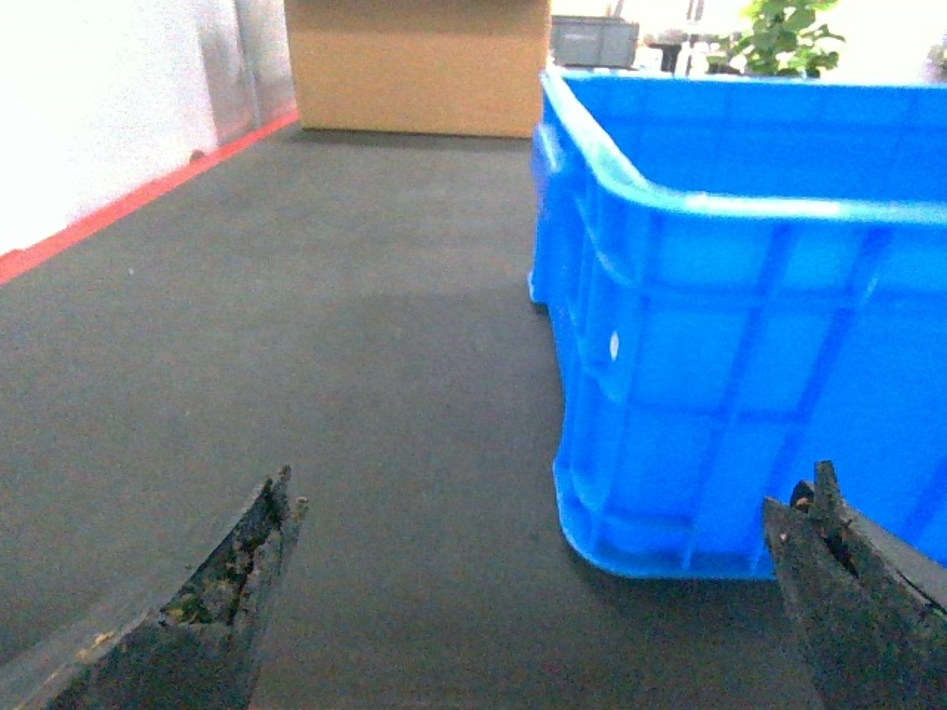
(1) Is the arm lined up on the blue crate, give or take 42 millimetres?
Solution: No.
(2) How far forward until the jaws are level with the blue crate? Measure in mm.
Solution: About 99 millimetres.
